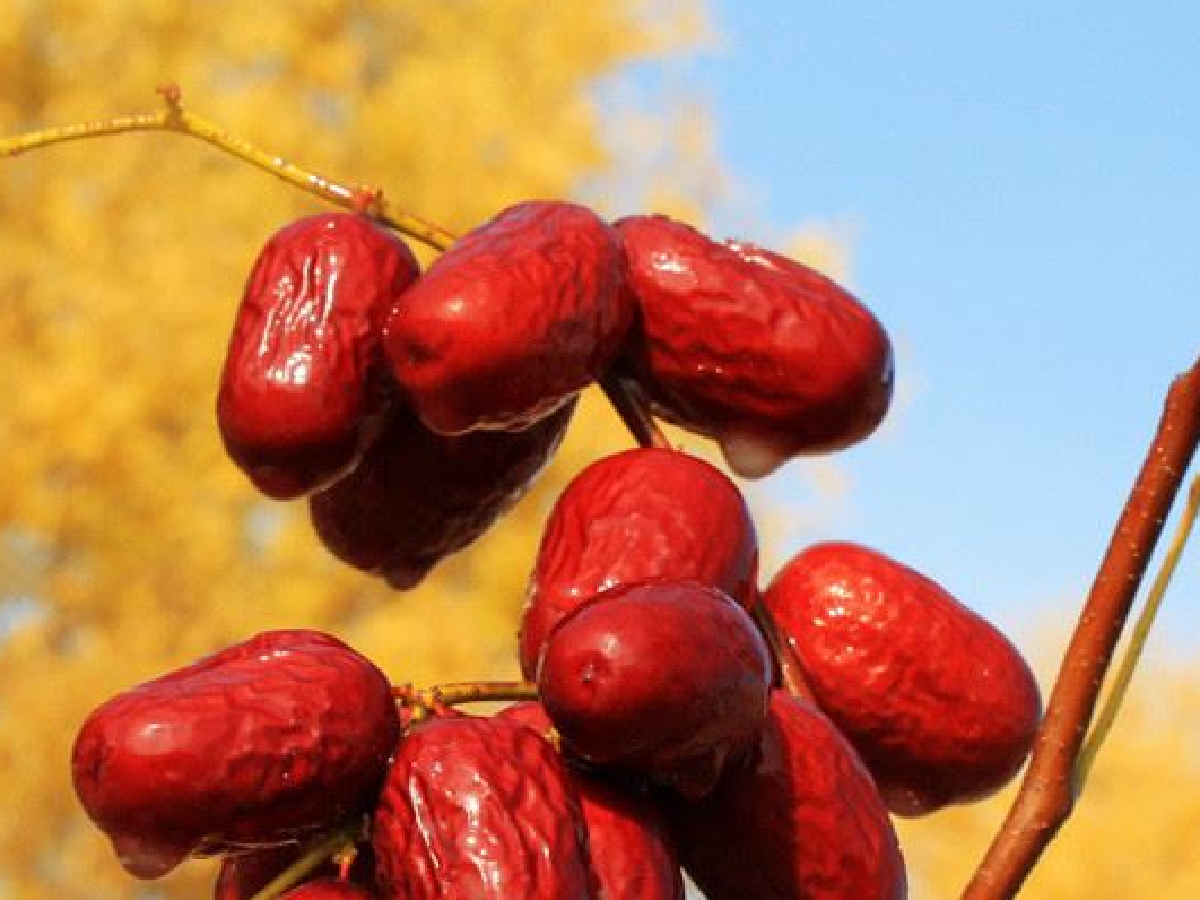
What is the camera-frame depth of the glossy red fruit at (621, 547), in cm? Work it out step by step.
Edges: (522, 611), (756, 534)
Physical size across the view ≈ 2.6 cm
Apparent size = sqrt((756 - 522)^2 + (611 - 534)^2) = 246 px
Focal length ≈ 5410 px
Distance = focal length * physical size / apparent size = 5410 * 2.6 / 246 = 57.2 cm
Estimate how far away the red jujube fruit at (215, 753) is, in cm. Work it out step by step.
Edges: (86, 814), (395, 692)
Physical size across the view ≈ 3.4 cm
Apparent size = sqrt((395 - 86)^2 + (814 - 692)^2) = 332 px
Distance = focal length * physical size / apparent size = 5410 * 3.4 / 332 = 55.4 cm
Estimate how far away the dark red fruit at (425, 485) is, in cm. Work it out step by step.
Edges: (569, 404), (389, 587)
Physical size across the view ≈ 2.9 cm
Apparent size = sqrt((569 - 389)^2 + (587 - 404)^2) = 257 px
Distance = focal length * physical size / apparent size = 5410 * 2.9 / 257 = 61.0 cm
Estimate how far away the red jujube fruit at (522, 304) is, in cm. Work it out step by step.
Edges: (386, 323), (629, 323)
Physical size across the view ≈ 2.6 cm
Apparent size = 629 - 386 = 243 px
Distance = focal length * physical size / apparent size = 5410 * 2.6 / 243 = 57.9 cm
